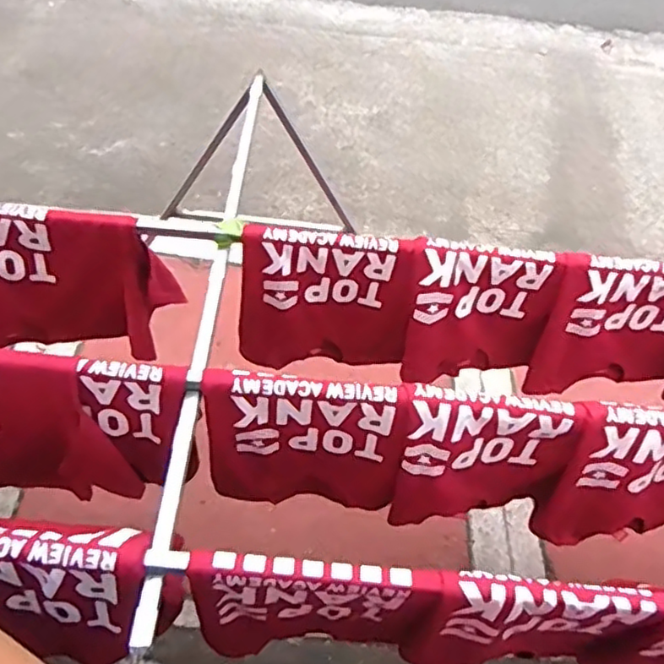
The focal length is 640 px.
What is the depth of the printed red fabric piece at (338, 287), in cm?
123.1
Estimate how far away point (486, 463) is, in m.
0.992
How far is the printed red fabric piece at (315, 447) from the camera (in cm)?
103.1
